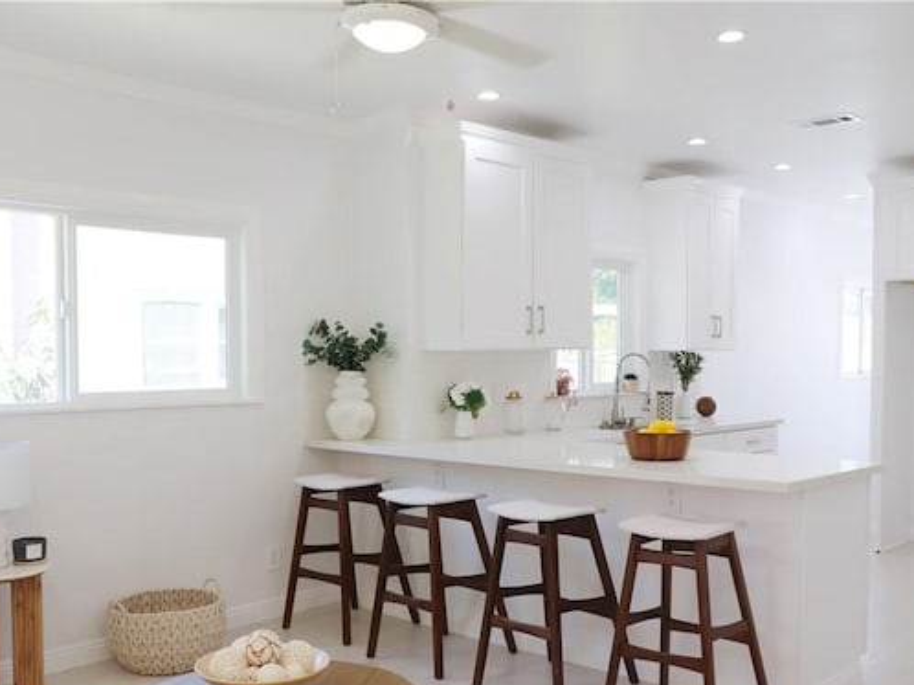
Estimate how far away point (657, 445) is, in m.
3.873
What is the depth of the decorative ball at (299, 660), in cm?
235.4
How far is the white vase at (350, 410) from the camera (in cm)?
491.0
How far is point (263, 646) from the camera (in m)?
2.324
